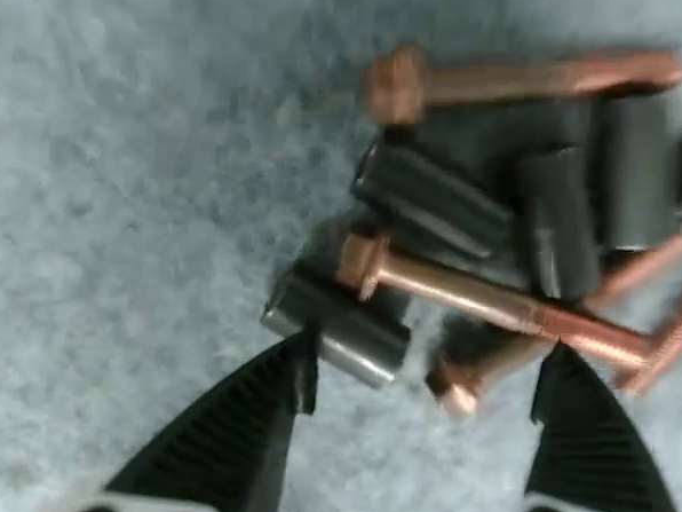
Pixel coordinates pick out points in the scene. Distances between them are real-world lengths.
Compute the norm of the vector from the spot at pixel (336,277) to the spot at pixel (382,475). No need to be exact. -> Roughly 6 cm.
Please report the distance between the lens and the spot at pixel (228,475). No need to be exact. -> Roughly 8 cm.
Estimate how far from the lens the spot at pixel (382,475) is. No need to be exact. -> Roughly 15 cm.
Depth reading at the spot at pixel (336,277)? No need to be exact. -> Roughly 13 cm.
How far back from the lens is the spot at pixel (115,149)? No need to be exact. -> Roughly 13 cm.
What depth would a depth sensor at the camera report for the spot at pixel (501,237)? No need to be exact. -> Roughly 12 cm.
